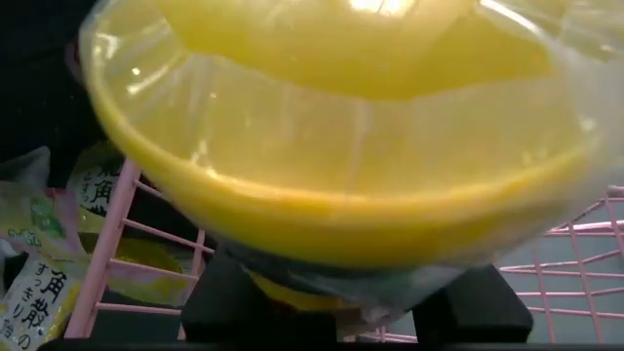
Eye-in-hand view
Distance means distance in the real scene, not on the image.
* **the spot at pixel (175, 292) distance from the spot at pixel (63, 314):** 180 mm
* **the spot at pixel (125, 281) camera range:** 278 mm
* **nearest pick (the spot at pixel (115, 210), the spot at pixel (63, 314)):** The spot at pixel (115, 210)
* **distance between the spot at pixel (166, 291) and the spot at pixel (125, 281):** 38 mm
* **the spot at pixel (114, 223) camera distance:** 156 mm
* **nearest pick (the spot at pixel (175, 292), the spot at pixel (132, 331)):** The spot at pixel (175, 292)
* **the spot at pixel (115, 210) ↔ the spot at pixel (114, 223) distance:** 7 mm
